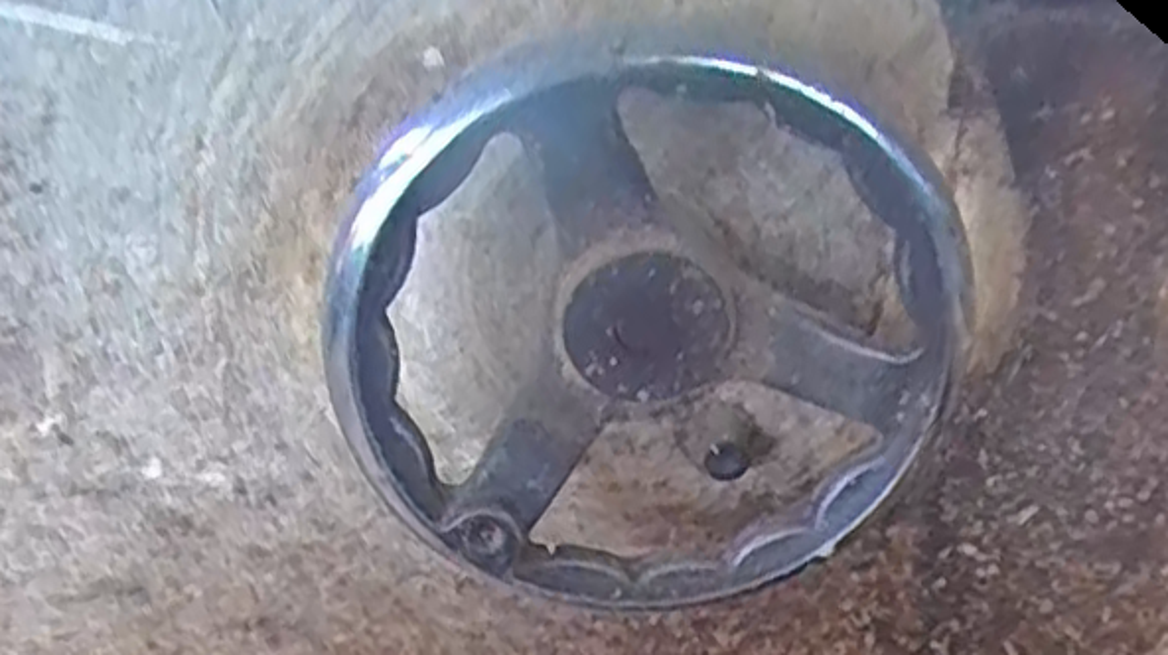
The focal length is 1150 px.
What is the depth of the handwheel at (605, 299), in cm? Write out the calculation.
Endpoints: (323, 319), (970, 319)
True size ~ 16.6 cm
Apparent size = 970 - 323 = 647 px
Depth = focal length * true size / apparent size = 1150 * 16.6 / 647 = 29.5 cm
